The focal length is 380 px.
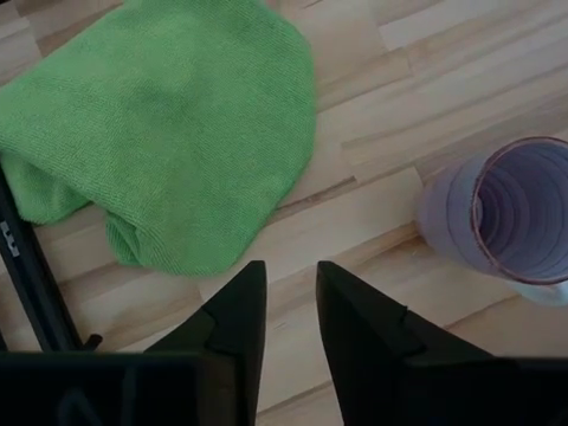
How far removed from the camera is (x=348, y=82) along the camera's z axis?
12.88 inches

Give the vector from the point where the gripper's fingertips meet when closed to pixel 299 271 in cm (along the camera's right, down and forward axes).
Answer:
(1.0, 2.8, 20.8)

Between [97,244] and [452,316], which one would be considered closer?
[97,244]

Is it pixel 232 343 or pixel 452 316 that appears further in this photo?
pixel 452 316

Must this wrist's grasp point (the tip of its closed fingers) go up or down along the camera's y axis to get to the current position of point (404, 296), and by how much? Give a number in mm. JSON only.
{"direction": "down", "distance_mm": 50}

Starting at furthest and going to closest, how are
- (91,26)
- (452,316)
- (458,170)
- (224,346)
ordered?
(452,316), (91,26), (458,170), (224,346)

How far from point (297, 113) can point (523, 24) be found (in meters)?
0.220

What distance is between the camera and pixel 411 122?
0.333 meters

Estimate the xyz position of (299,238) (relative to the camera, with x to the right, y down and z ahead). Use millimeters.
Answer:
(13, 21, 319)

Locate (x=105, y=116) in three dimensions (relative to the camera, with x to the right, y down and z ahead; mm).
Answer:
(-121, -66, 253)

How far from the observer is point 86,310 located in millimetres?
295

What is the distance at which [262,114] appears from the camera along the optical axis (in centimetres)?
30.9

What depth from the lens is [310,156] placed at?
0.317m

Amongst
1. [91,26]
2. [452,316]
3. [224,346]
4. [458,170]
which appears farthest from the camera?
[452,316]

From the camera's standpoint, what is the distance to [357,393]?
0.257ft

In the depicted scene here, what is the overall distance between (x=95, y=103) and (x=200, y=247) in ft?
0.418

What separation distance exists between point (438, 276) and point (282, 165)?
163 mm

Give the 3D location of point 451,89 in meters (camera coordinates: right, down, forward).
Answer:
(0.143, -0.106, 0.338)

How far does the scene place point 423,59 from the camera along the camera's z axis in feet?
1.101

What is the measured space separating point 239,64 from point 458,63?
0.189 metres

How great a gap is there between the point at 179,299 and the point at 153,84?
0.168 m

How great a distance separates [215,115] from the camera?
306 mm

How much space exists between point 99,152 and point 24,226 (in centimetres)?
9.6

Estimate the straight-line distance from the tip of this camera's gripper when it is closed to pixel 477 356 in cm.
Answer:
5.6

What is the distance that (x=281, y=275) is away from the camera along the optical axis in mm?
316

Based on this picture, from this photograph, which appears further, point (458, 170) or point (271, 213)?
point (271, 213)

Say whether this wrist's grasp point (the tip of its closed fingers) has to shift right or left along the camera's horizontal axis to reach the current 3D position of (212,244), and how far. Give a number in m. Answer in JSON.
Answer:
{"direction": "left", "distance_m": 0.060}
